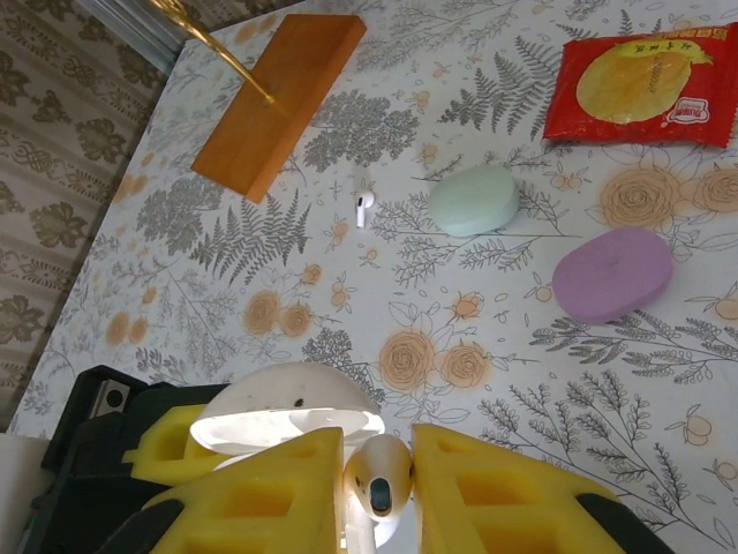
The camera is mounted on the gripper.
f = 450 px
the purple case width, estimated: 1.6 in
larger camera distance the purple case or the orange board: the orange board
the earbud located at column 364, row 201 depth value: 14.1 in
